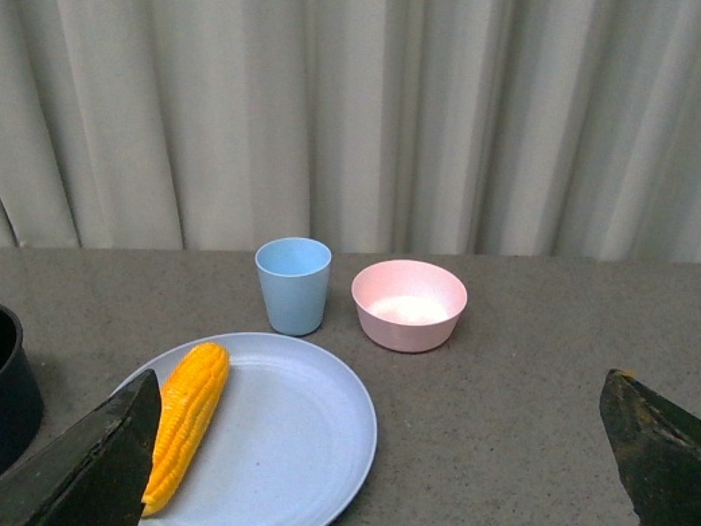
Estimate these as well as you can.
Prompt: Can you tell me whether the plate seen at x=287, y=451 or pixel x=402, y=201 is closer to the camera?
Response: plate seen at x=287, y=451

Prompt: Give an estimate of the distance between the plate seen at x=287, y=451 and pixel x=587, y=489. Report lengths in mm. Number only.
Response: 231

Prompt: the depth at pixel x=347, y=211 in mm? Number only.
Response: 708

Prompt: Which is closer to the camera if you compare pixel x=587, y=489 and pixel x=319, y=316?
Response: pixel x=587, y=489

